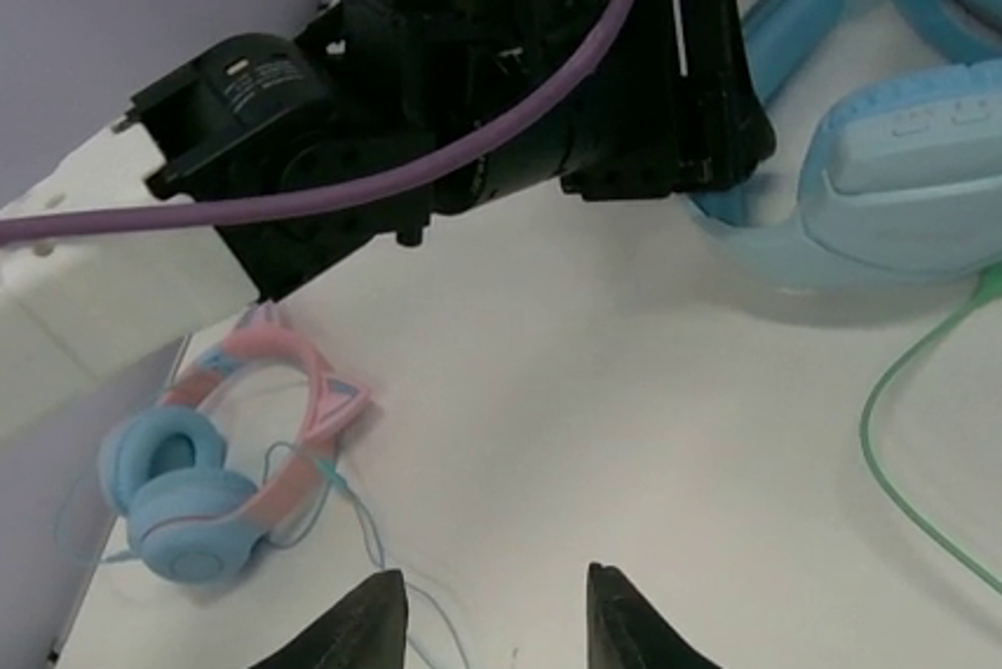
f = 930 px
Want the cat-ear headphones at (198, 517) closer to the image centre? Push it from which side, right or left?

left

If each half of the frame held a separate inventory, which half's inventory, right or left, would be missing the cat-ear headphones?

right

